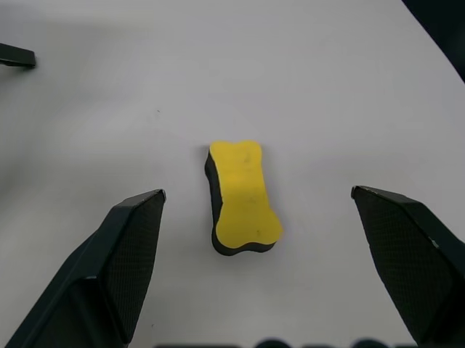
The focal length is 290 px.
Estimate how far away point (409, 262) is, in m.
0.073
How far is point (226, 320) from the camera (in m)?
0.152
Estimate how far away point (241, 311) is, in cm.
15.7
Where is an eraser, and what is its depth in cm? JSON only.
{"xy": [241, 196], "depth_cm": 17.6}
